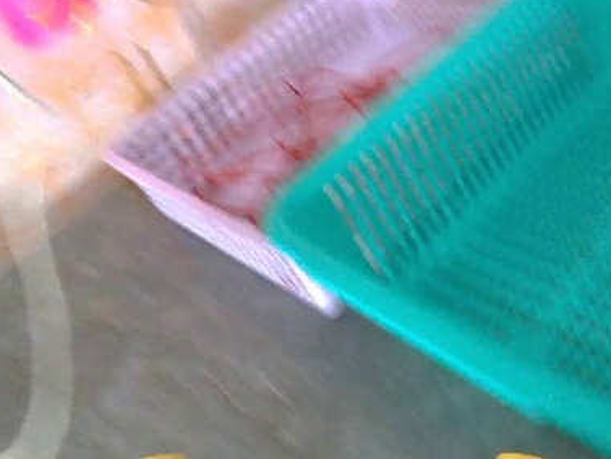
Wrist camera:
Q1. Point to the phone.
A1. Not found.

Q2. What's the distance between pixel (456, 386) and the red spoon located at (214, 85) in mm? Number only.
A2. Can't see any red spoon.

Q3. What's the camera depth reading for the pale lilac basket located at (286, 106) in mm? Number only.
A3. 635

